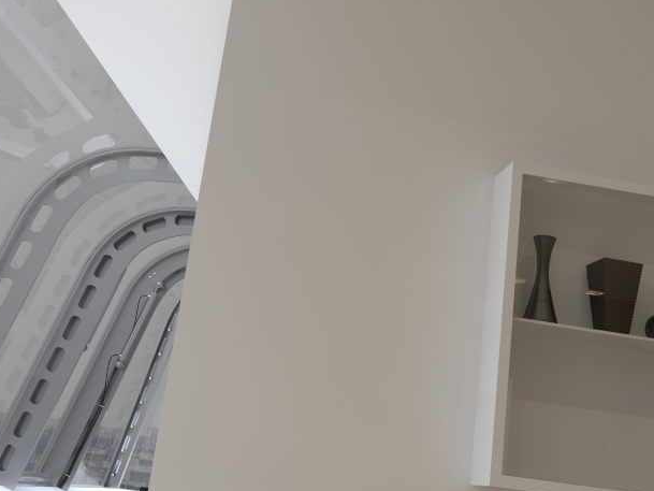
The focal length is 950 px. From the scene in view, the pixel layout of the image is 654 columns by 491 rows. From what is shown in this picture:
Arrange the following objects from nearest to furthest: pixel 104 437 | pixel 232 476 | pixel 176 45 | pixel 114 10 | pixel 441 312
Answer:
pixel 232 476
pixel 441 312
pixel 114 10
pixel 176 45
pixel 104 437

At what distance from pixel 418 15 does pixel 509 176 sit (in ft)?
2.09

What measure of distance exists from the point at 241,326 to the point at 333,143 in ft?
2.05

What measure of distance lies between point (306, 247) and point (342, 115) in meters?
0.43

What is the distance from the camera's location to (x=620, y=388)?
2689 millimetres

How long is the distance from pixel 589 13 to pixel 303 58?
99cm

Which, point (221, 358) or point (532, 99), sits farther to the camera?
point (532, 99)

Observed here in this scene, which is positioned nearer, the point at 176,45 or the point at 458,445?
the point at 458,445

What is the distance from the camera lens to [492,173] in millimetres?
2957

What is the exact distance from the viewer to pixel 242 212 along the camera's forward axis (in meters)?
2.81

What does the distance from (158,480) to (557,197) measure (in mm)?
1385

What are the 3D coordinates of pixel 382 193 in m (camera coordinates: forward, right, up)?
(2.89, 0.17, 0.16)

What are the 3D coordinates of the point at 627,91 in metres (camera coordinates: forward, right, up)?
(3.10, 0.98, 0.50)

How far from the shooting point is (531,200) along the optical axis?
2774mm

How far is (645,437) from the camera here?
2668mm

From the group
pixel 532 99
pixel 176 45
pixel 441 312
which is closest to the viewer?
pixel 441 312

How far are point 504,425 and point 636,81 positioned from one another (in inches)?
49.7

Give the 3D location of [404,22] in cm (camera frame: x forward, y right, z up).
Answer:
(303, 25, 72)

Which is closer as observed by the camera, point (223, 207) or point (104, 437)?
point (223, 207)

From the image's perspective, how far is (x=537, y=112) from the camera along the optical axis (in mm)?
3028

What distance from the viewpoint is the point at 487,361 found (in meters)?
2.75

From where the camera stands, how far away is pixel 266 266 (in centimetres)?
278

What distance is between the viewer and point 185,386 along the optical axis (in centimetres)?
267
